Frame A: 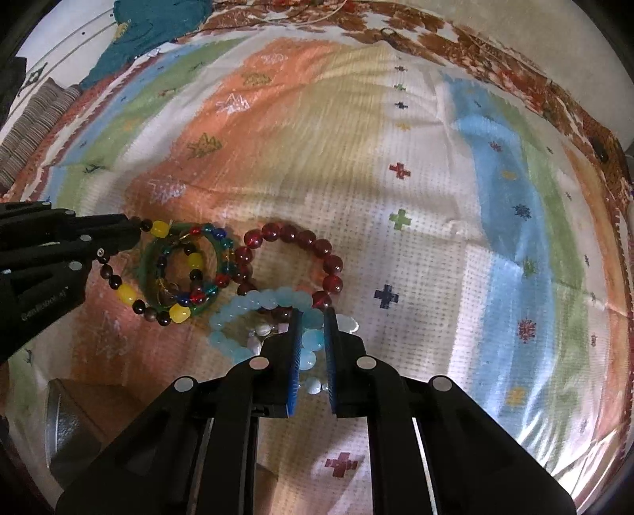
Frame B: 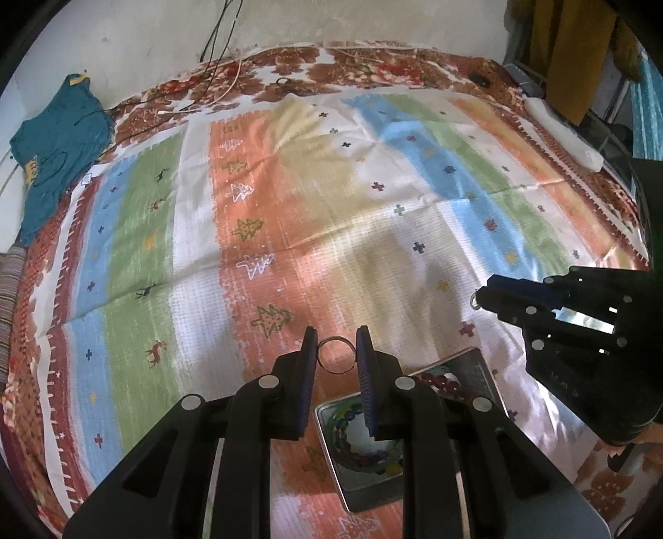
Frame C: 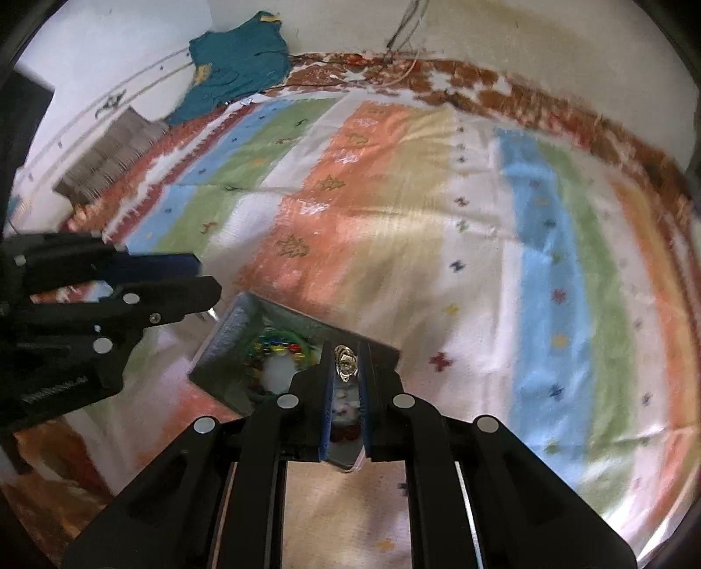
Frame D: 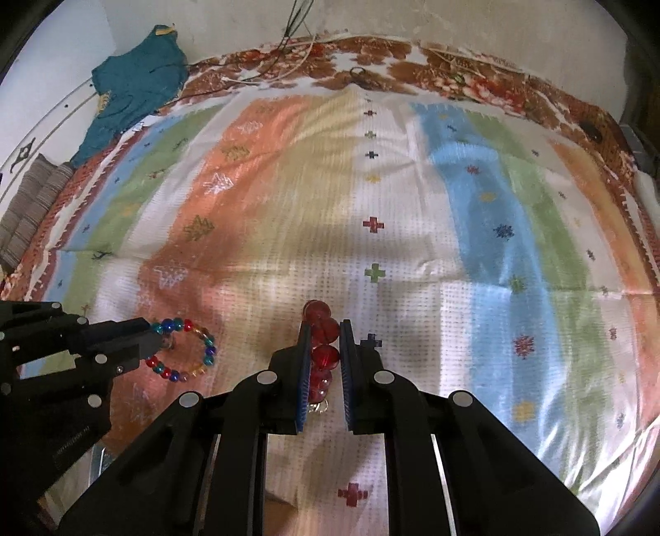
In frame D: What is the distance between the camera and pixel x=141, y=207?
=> 10.9 in
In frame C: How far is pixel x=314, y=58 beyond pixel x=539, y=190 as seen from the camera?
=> 14.3 in
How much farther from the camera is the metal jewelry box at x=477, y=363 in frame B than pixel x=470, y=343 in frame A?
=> 1.3 in
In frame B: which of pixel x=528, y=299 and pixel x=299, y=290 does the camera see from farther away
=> Pixel x=299, y=290
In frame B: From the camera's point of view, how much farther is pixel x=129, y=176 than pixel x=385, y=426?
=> 11.8 in
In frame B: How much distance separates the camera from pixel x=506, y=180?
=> 15.7 in
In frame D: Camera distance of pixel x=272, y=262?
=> 8.6 in
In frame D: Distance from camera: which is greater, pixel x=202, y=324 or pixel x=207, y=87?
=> Pixel x=207, y=87
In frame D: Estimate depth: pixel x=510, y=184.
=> 10.5 in
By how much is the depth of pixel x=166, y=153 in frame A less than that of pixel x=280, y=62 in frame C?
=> 18.5 in
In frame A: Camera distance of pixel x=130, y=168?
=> 7.3 in
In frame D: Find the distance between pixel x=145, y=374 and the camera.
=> 6.7 in
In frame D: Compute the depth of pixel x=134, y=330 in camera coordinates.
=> 4.4 in
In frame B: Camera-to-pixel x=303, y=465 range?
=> 7.0 in
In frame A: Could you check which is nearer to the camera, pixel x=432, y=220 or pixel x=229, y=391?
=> Pixel x=229, y=391
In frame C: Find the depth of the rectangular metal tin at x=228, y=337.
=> 8.2 in
